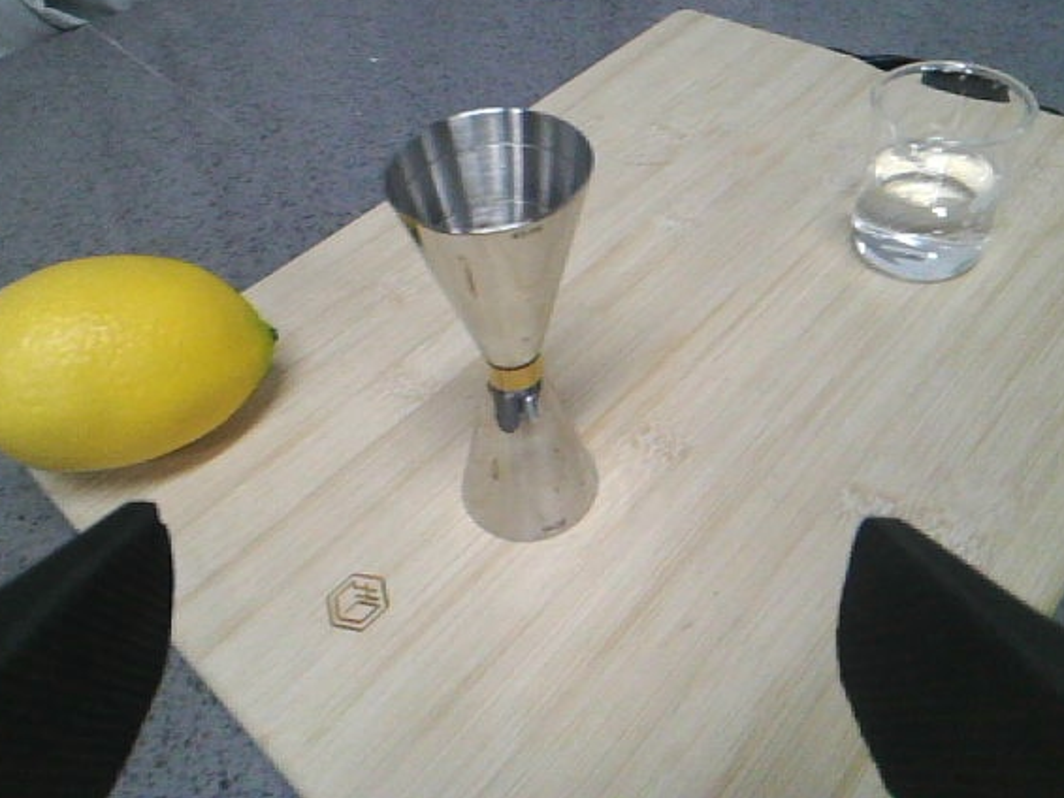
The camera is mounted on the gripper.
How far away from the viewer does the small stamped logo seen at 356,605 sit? 10.1 in
